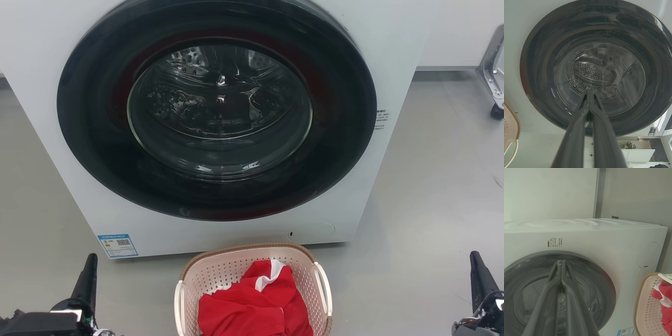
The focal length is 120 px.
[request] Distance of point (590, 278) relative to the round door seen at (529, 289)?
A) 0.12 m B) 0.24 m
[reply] B
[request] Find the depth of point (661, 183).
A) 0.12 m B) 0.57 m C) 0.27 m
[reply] B
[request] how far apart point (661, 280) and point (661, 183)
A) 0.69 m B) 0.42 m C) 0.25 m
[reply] B
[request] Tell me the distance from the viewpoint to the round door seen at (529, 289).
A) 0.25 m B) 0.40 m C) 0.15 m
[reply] B
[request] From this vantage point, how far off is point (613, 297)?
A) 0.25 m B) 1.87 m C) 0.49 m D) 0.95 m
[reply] C
